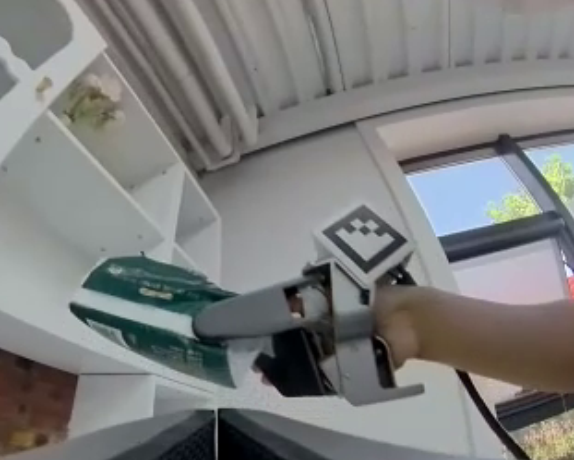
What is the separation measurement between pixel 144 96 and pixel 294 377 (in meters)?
1.58

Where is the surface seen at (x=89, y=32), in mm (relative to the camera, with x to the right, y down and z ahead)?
(-435, -498, 494)

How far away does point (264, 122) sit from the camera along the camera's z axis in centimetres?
190.1

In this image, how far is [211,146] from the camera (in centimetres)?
161.3

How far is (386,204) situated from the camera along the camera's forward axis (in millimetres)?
1411

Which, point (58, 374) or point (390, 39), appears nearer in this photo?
point (58, 374)

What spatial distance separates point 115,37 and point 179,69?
35.3cm

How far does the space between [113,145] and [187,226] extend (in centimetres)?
44.3

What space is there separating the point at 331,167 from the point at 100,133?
1.25 meters

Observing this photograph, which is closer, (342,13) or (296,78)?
(342,13)

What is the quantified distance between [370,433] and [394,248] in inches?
36.71

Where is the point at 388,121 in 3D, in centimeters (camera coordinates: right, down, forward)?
(66.2, -69.5, 178.5)

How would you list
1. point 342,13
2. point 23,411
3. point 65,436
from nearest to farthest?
1. point 23,411
2. point 65,436
3. point 342,13

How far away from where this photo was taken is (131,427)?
7.1cm

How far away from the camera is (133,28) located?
1033mm

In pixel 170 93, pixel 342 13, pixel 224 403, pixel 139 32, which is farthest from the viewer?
pixel 342 13

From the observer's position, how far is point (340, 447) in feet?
0.23

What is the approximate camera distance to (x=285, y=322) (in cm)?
18.6

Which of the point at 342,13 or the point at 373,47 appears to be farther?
the point at 373,47

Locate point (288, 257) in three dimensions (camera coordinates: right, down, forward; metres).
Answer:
(0.011, 0.130, 1.332)

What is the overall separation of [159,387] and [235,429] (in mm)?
551

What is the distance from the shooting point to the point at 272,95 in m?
1.87

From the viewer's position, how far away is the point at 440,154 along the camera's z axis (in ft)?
6.38
